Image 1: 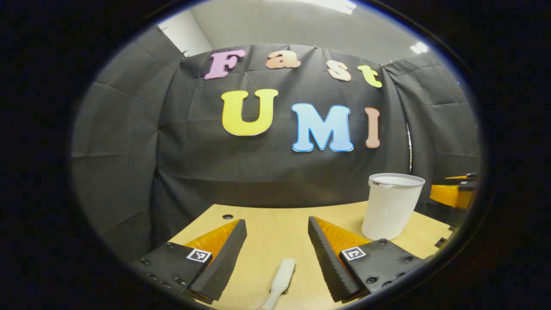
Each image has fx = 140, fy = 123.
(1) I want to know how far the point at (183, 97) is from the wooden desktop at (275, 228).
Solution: 110.2 centimetres.
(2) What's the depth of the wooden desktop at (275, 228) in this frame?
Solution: 50.9 centimetres.
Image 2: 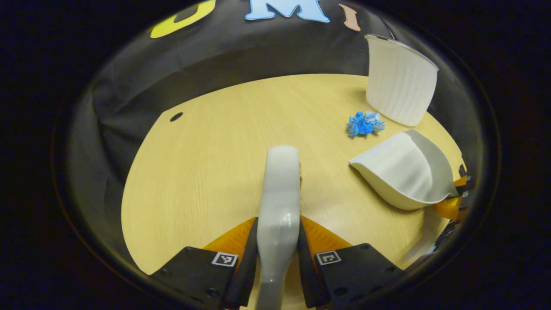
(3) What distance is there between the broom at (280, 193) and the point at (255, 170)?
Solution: 9.2 centimetres.
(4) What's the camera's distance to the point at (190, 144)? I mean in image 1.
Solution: 73.1 centimetres.
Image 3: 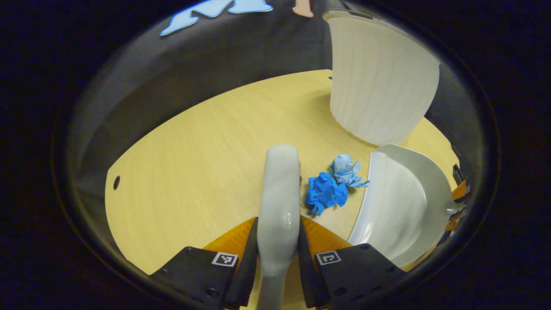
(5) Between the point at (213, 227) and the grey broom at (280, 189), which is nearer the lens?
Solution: The grey broom at (280, 189).
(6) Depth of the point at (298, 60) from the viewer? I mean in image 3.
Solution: 40.5 centimetres.
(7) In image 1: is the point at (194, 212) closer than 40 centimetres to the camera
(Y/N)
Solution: N.
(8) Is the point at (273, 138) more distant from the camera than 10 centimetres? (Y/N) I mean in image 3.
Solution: Y.
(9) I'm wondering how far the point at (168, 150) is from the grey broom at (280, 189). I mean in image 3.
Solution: 27.3 centimetres.
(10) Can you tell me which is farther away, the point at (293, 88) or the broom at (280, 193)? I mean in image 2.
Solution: The point at (293, 88).
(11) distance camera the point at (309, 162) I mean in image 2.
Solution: 20.8 centimetres.
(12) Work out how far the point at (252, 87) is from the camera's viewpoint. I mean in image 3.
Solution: 37.6 centimetres.
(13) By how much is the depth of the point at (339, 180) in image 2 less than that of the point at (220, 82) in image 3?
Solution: 15.8 centimetres.
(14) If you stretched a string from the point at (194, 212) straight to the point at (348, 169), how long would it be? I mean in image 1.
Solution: 102.9 centimetres.
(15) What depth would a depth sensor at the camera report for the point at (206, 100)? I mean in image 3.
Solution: 35.2 centimetres.
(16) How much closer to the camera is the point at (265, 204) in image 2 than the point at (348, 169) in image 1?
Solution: 61.1 centimetres.
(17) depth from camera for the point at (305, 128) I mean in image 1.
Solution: 73.3 centimetres.
